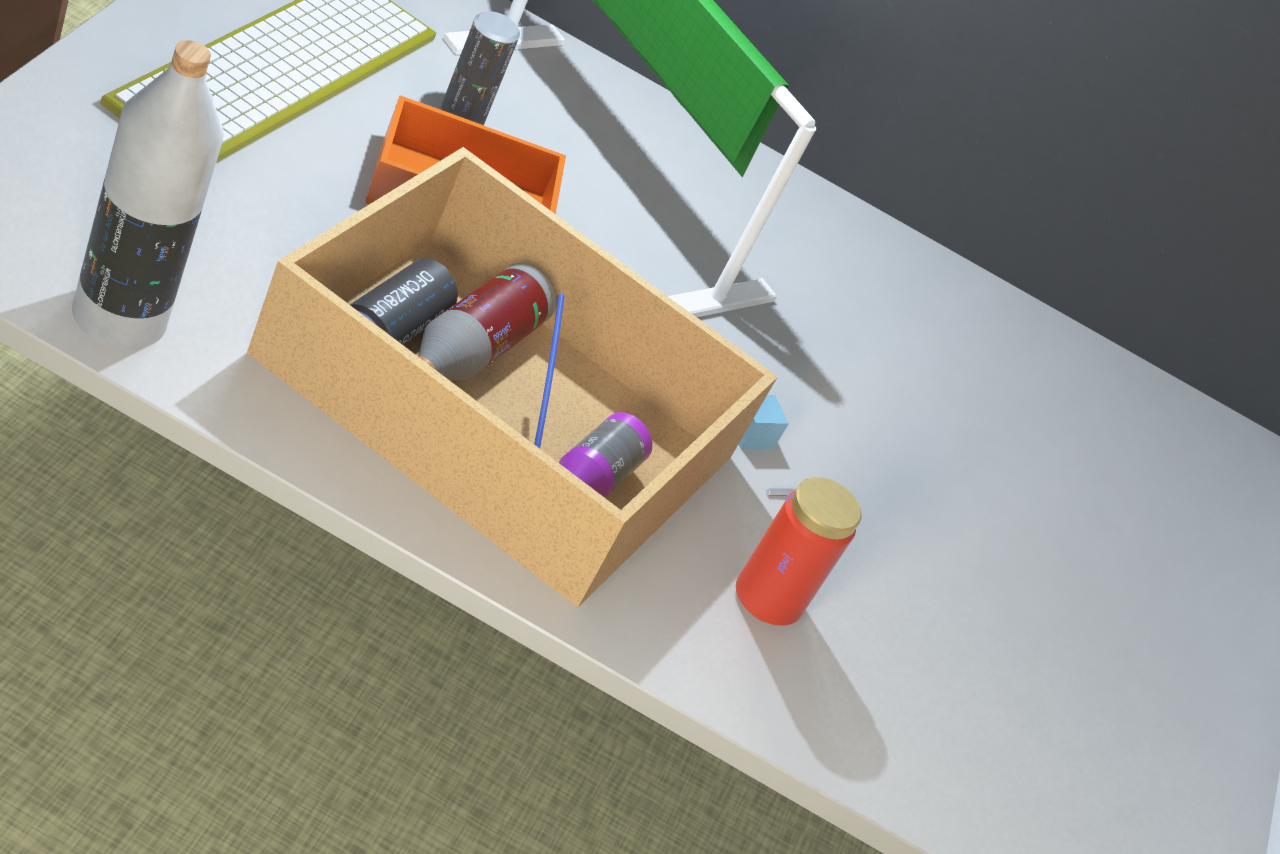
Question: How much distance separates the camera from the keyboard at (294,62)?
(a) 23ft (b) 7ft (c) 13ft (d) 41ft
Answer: (b)

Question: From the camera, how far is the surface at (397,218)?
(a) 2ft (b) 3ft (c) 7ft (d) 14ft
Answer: (c)

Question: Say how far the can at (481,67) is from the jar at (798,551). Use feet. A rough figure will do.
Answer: 2ft

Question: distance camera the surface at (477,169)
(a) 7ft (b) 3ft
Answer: (a)

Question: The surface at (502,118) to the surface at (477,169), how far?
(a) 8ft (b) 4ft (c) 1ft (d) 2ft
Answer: (c)

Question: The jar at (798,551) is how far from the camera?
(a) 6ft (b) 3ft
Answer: (a)

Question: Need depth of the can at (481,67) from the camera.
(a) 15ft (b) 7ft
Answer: (b)

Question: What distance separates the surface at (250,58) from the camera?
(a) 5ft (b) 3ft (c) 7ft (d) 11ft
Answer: (c)

